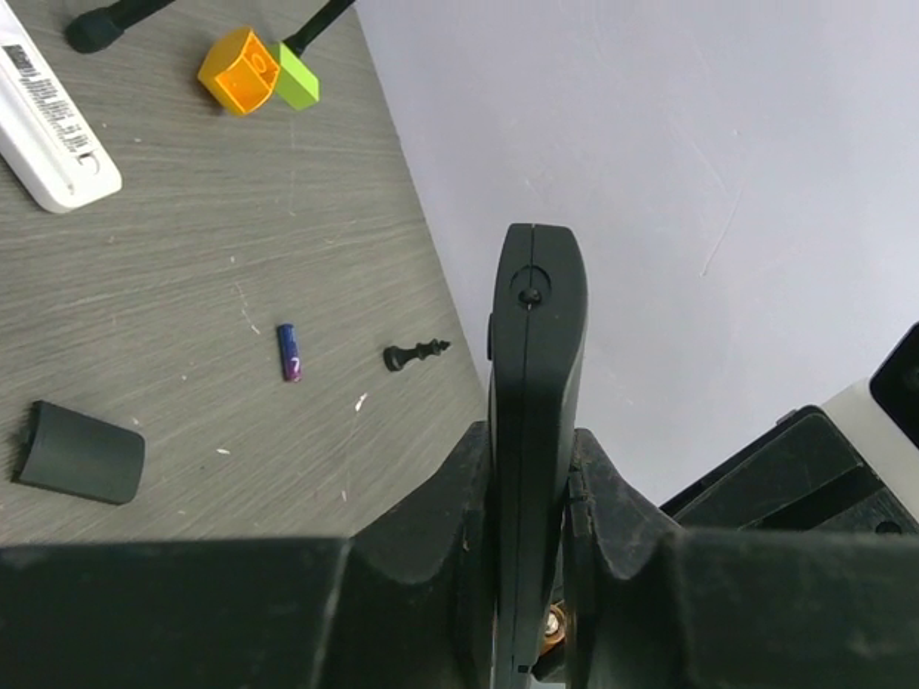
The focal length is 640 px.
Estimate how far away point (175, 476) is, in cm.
35.6
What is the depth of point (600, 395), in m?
0.847
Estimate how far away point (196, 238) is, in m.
0.415
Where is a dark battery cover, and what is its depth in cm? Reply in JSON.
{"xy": [80, 453], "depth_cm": 30.1}
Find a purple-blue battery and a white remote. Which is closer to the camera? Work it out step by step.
Purple-blue battery: pixel (290, 352), depth: about 46.9 cm
White remote: pixel (22, 96), depth: about 30.0 cm
Compare the depths: 30.0 < 46.9
Closer to the camera: white remote
